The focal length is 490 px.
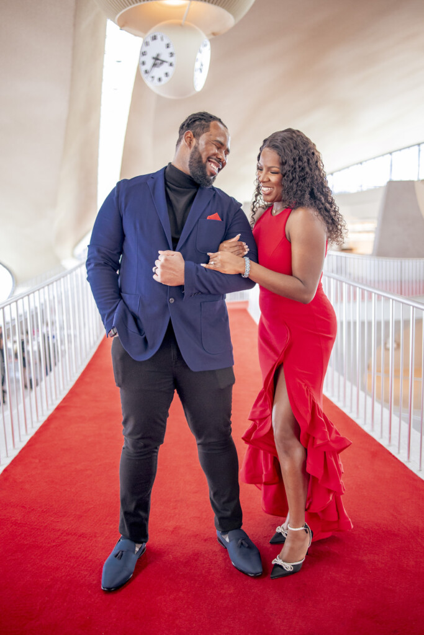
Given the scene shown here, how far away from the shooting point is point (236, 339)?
6.02 m

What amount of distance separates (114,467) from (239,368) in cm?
228

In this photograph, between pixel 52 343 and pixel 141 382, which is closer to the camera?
pixel 141 382

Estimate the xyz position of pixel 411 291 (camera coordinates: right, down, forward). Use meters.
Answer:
(5.04, -0.65, 12.31)

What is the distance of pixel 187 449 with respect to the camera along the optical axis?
10.0ft

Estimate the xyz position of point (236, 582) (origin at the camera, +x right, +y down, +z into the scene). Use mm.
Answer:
(91, 993, 1822)

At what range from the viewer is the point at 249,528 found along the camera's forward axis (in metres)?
2.21

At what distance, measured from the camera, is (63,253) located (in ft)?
51.0

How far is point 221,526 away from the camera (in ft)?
6.57

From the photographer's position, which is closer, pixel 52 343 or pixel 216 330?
pixel 216 330

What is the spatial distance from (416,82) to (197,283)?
1648cm

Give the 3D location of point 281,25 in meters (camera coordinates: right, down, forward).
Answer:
(1.30, -5.45, 9.09)

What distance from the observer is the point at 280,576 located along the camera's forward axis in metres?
1.84

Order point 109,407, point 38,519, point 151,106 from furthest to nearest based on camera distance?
point 151,106 → point 109,407 → point 38,519

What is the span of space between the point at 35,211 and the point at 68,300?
27.6 ft

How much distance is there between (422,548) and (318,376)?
86 cm

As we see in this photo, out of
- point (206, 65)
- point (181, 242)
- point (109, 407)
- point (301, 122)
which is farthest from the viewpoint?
point (301, 122)

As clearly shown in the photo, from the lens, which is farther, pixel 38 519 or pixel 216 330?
pixel 38 519

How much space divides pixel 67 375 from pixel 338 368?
2.41 metres

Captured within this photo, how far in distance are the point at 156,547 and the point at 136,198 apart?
1442 millimetres

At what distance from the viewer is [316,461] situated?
191 centimetres

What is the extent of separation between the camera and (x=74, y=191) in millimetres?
12711

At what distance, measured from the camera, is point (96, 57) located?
28.7 ft
